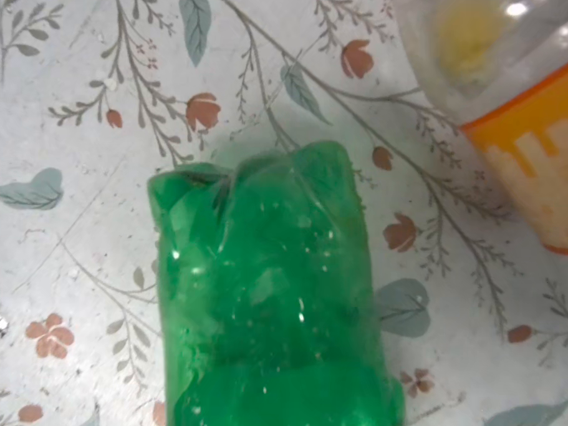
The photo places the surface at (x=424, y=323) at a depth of 0.15 m.
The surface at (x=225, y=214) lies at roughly 0.10 m from the camera.
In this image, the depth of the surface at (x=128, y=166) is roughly 0.14 m.
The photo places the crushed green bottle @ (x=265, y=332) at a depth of 0.10 m.
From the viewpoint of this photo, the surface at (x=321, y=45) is 0.14 m away.
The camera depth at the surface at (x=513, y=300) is 0.15 m.
